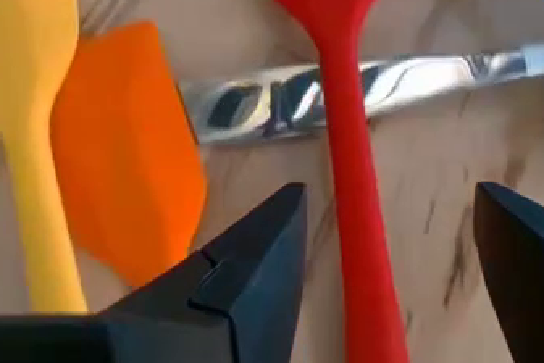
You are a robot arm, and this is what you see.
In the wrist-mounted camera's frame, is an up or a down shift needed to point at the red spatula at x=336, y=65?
up

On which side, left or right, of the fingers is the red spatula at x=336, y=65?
left

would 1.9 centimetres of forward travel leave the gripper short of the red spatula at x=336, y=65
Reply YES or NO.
YES

